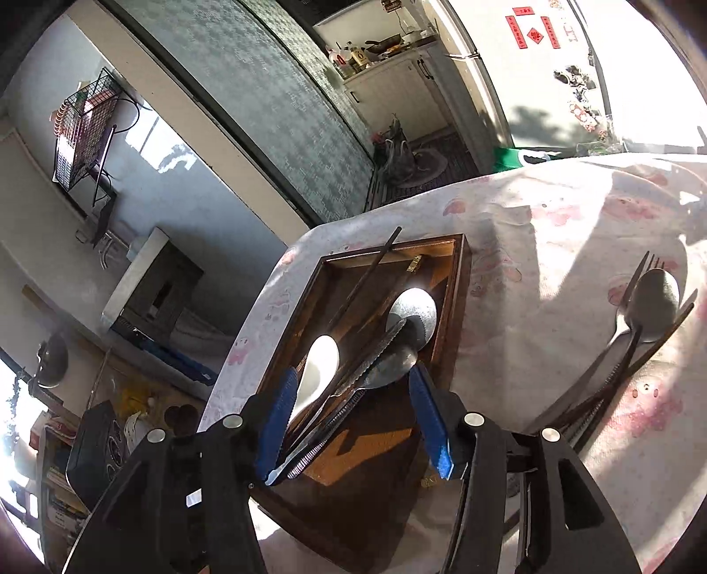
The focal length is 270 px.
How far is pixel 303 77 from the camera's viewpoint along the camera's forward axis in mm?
1123

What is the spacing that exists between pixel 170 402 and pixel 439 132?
2.317m

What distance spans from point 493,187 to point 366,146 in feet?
5.257

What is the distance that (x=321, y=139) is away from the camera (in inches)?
44.34

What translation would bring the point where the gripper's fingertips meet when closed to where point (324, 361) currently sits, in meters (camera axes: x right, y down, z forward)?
(-0.025, 0.019, 0.098)

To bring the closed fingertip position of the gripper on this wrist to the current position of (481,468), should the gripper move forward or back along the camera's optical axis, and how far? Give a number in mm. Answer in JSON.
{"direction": "back", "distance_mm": 75}

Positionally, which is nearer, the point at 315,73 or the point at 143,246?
the point at 143,246

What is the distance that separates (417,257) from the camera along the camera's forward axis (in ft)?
0.838

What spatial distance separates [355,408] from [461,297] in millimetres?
121

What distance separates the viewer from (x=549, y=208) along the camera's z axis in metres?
0.210

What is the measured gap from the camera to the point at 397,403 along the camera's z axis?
0.184m

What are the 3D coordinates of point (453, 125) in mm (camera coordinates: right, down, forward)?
(731, -1245, 1576)

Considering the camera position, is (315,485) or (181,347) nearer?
(315,485)

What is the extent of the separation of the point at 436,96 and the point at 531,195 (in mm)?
1788

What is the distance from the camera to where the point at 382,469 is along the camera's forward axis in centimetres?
15.8

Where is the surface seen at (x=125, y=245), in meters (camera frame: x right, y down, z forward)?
(-0.883, -0.203, 0.764)

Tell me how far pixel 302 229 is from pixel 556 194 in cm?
70.8

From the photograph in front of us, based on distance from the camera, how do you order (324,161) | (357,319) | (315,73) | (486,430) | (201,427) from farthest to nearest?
(315,73)
(324,161)
(201,427)
(357,319)
(486,430)

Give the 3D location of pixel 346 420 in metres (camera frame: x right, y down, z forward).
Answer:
(-0.005, 0.097, 0.198)

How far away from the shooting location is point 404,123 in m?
1.646

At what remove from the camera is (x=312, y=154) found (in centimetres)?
102.4

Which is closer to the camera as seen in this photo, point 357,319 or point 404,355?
point 404,355

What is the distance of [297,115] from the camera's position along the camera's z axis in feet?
3.270

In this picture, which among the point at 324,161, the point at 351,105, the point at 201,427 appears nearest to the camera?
the point at 201,427

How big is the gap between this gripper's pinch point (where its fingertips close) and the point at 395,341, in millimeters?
82

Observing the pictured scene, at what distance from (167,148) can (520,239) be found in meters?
0.751

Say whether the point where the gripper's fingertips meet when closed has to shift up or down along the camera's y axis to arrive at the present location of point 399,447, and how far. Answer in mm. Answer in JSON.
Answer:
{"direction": "down", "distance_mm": 65}
